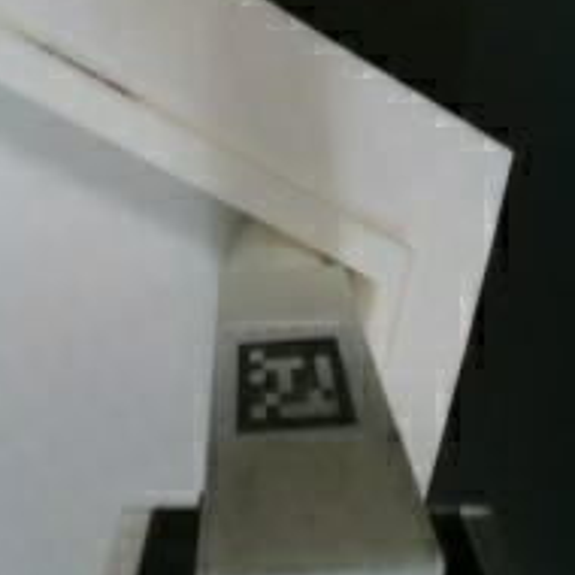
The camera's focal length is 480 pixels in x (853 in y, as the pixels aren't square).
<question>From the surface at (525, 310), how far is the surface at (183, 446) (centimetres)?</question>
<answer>11.7</answer>
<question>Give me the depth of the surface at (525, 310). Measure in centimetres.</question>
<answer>16.5</answer>
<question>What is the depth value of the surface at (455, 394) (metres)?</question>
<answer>0.167</answer>
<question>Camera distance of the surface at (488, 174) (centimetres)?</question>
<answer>12.6</answer>
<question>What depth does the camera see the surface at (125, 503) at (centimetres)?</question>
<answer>15.6</answer>
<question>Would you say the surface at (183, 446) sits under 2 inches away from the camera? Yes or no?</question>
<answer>No.</answer>
